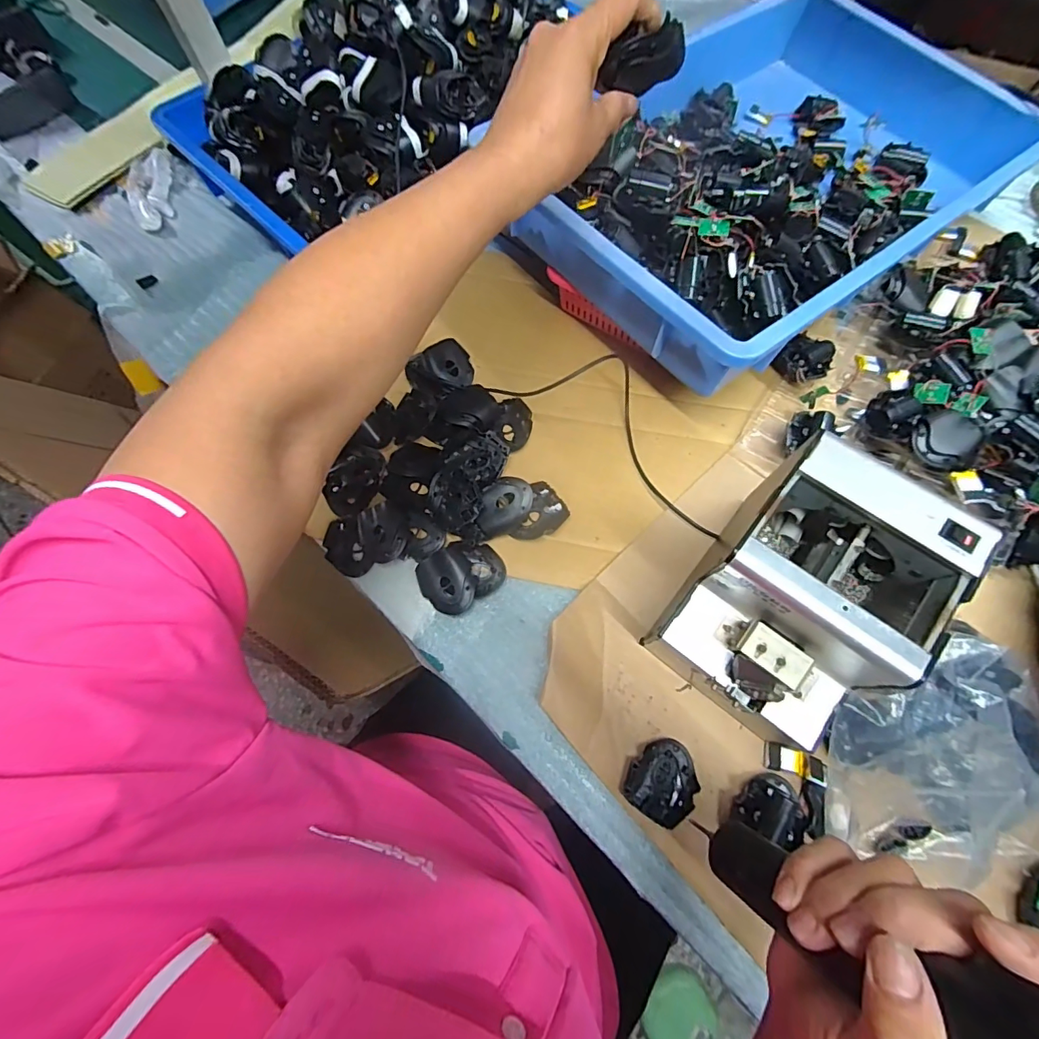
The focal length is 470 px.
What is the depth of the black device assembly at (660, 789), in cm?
38.4
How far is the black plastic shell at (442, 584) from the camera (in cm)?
44.2
